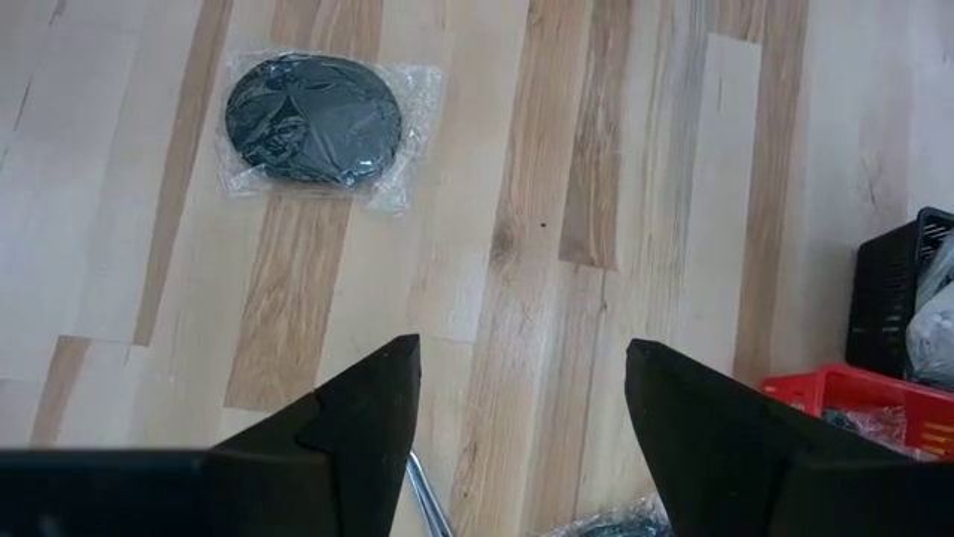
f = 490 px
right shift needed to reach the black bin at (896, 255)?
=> Yes
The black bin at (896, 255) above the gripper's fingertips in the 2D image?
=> Yes
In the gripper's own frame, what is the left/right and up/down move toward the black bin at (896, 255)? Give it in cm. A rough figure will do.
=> 26 cm to the right, 4 cm down
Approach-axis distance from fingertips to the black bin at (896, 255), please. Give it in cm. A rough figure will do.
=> About 20 cm
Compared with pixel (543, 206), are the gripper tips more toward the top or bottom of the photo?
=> Bottom
